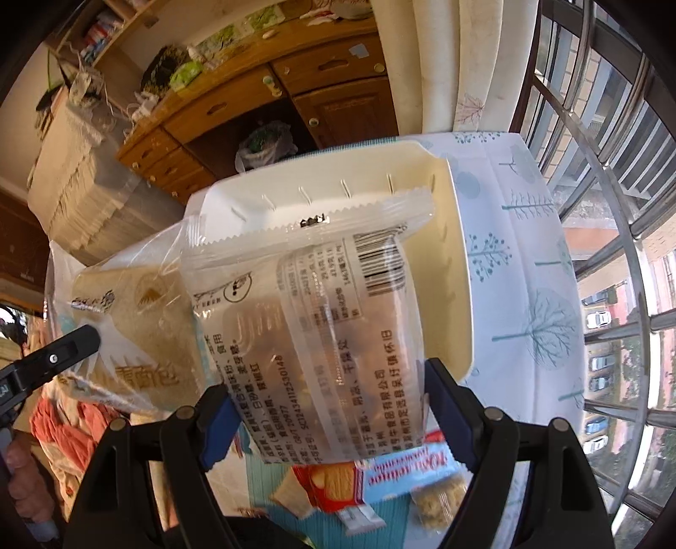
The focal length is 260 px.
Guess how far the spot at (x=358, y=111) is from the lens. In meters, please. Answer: 0.704
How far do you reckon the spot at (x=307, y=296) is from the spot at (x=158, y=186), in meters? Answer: 1.362
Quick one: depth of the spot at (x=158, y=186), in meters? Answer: 0.977
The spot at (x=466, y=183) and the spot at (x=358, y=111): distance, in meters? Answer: 0.614
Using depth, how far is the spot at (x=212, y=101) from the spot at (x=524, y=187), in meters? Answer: 0.892
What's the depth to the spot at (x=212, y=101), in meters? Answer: 0.601
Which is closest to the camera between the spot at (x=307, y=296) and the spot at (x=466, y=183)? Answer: spot at (x=307, y=296)
